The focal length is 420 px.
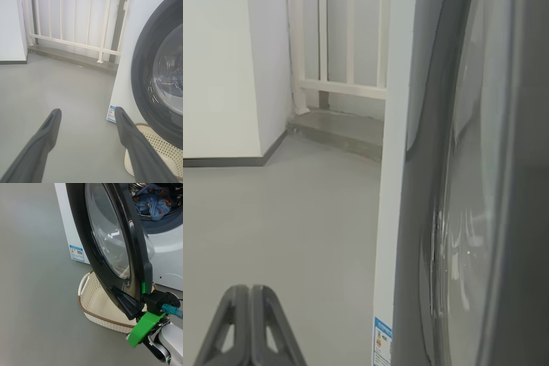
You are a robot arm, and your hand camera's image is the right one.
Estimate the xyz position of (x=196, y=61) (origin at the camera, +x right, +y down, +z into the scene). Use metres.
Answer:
(-0.697, -0.515, 1.739)

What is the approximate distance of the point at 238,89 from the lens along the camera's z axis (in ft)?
5.819

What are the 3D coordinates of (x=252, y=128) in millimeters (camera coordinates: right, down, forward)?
(-482, -242, 1818)

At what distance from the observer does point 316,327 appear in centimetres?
89.4

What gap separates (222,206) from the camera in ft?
5.039

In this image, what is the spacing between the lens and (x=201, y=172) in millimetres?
1913

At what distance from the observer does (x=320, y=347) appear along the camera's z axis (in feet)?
2.746

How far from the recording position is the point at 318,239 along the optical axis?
129.0 cm

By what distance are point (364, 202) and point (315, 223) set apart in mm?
235

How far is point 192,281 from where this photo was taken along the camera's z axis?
1034 millimetres

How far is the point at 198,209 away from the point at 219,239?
0.948ft

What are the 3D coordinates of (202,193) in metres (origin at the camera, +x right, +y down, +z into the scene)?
(-0.663, 0.026, 1.657)

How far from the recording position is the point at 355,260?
3.845 ft

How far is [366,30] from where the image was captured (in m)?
1.959
